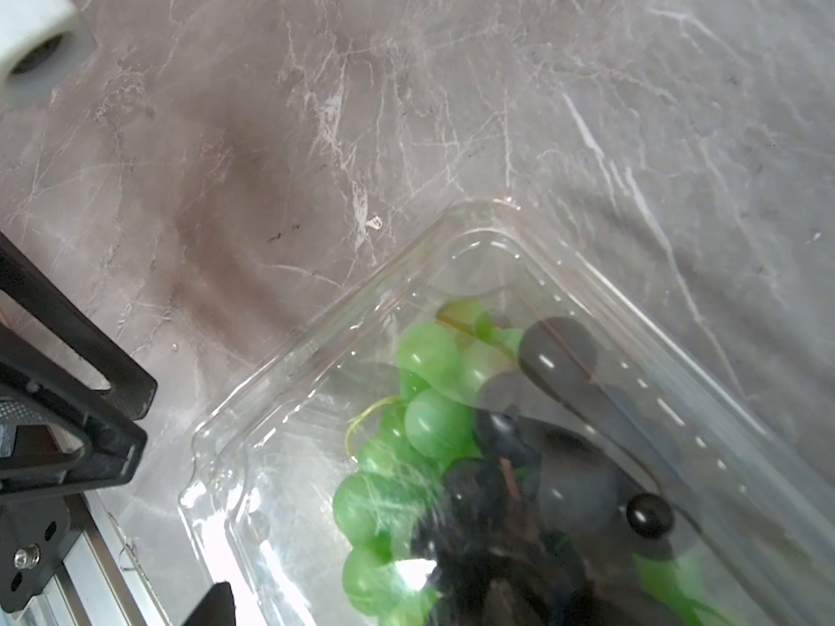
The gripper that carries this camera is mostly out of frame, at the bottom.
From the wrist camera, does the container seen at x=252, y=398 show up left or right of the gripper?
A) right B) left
B)
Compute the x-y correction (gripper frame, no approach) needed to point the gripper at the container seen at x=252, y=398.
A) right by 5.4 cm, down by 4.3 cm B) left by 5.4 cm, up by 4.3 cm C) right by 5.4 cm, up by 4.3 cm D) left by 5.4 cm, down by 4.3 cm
D)
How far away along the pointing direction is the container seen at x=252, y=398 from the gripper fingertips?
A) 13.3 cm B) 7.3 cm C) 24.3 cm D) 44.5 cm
A)
